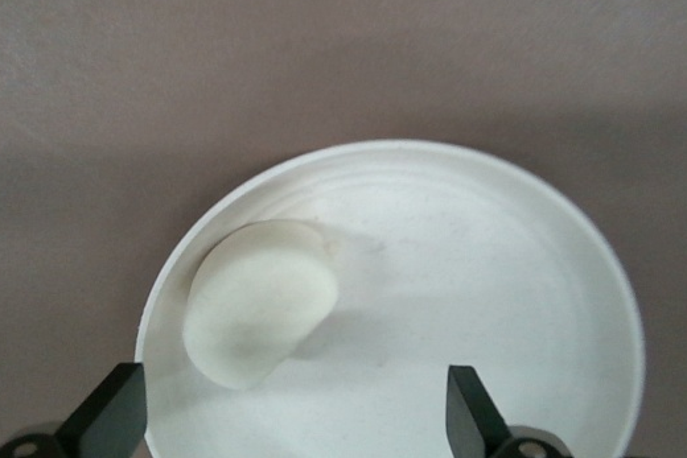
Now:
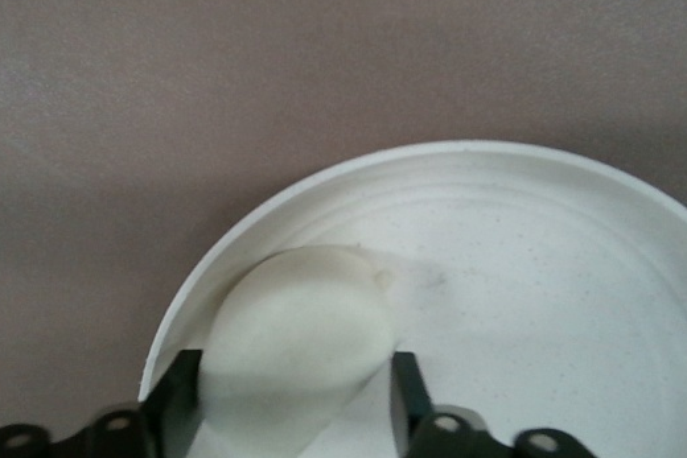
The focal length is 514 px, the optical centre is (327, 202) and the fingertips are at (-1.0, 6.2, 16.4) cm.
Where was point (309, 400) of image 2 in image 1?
[271, 339]
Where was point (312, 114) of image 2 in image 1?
[280, 111]
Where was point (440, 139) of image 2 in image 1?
[381, 137]
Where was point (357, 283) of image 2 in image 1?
[311, 250]
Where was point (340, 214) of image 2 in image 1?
[301, 194]
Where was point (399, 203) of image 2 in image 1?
[349, 186]
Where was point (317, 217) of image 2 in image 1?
[283, 195]
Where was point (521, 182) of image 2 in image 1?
[444, 172]
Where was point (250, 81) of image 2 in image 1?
[228, 82]
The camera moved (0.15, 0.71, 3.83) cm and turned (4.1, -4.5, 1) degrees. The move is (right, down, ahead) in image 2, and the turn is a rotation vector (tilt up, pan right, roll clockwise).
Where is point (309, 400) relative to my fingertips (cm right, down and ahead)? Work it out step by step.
Same point in image 1: (271, 339)
Lens distortion: small
Without the rotation = (271, 339) rotated by (-4.1, 4.5, -1) degrees = (314, 379)
Disparity in y = 379 - 400 = -21 px
Pixels from centre = 379 - 202 = 177 px
Depth = (focal length * move down - pixels from centre * move ahead) / disparity = (514 * 0.71 - 177 * 3.83) / (-21) = (364.94 - 677.91) / (-21) = -312.97 / (-21) = 14.9 cm
Right of the camera = (x - centre x) * depth / focal length = (309 - 327) * 14.9 / 514 = -0.5 cm
Down from the camera = (y - centre y) * depth / focal length = (400 - 202) * 14.9 / 514 = 5.7 cm
Offset = (right, down, depth) - fingertips = (-0.5, 5.7, 14.9) - (-1.0, 6.2, 16.4) = (0.5, -0.5, -1.5) cm
Between the fingers? yes
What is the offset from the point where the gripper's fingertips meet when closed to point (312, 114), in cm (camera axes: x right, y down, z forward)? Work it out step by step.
Same point in image 1: (280, 111)
Lens distortion: small
Without the rotation = (280, 111) rotated by (-4.1, 4.5, -1) degrees = (320, 149)
Disparity in y = 149 - 114 = 35 px
Pixels from centre = 149 - 202 = -53 px
Depth = (focal length * move down - pixels from centre * move ahead) / disparity = (514 * 0.71 - (-53) * 3.83) / 35 = (364.94 - (-202.99)) / 35 = 567.93 / 35 = 16.2 cm
Right of the camera = (x - centre x) * depth / focal length = (312 - 327) * 16.2 / 514 = -0.5 cm
Down from the camera = (y - centre y) * depth / focal length = (114 - 202) * 16.2 / 514 = -2.8 cm
Offset = (right, down, depth) - fingertips = (-0.5, -2.8, 16.2) - (-1.0, 6.2, 16.4) = (0.5, -9.0, -0.2) cm
Between the fingers? no
